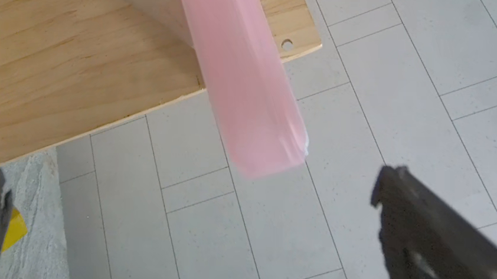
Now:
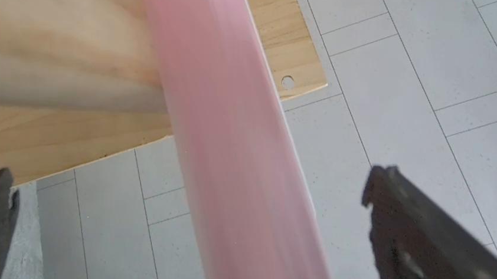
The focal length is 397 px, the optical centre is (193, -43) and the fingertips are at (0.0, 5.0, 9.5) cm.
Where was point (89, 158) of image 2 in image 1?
[113, 119]
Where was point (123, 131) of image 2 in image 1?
[143, 93]
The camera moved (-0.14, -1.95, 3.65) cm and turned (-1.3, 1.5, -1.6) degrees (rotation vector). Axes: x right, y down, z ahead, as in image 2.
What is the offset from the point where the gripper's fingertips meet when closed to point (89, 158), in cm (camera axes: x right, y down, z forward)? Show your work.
In image 1: (113, 119)
Lens distortion: small
With the camera's turn undone = (113, 119) rotated by (1.3, -1.5, 1.6) degrees = (99, 107)
Shift in y = 107 - 158 = -51 px
Pixels from centre = 107 - (-43) = 150 px
Depth = (focal length * move down - pixels from centre * move ahead) / shift = (397 * (-1.95) - 150 * 3.65) / (-51) = (-774.15 - 547.5) / (-51) = -1321.65 / (-51) = 25.9 cm
Right of the camera ~ -6.8 cm
Down from the camera ~ 12.2 cm
Offset = (right, down, depth) - fingertips = (-6.8, 12.2, 25.9) - (0.0, 5.0, 9.5) = (-6.8, 7.2, 16.4) cm
Would the fingertips close on that exact spot? no
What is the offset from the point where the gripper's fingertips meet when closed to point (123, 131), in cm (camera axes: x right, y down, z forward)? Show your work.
In image 1: (143, 93)
Lens distortion: small
With the camera's turn undone = (143, 93) rotated by (1.3, -1.5, 1.6) degrees = (129, 82)
Shift in y = 82 - 131 = -49 px
Pixels from centre = 82 - (-43) = 125 px
Depth = (focal length * move down - pixels from centre * move ahead) / shift = (397 * (-1.95) - 125 * 3.65) / (-49) = (-774.15 - 456.25) / (-49) = -1230.4 / (-49) = 25.1 cm
Right of the camera ~ -4.4 cm
Down from the camera ~ 10.2 cm
Offset = (right, down, depth) - fingertips = (-4.4, 10.2, 25.1) - (0.0, 5.0, 9.5) = (-4.4, 5.2, 15.6) cm
Would the fingertips close on that exact spot? no
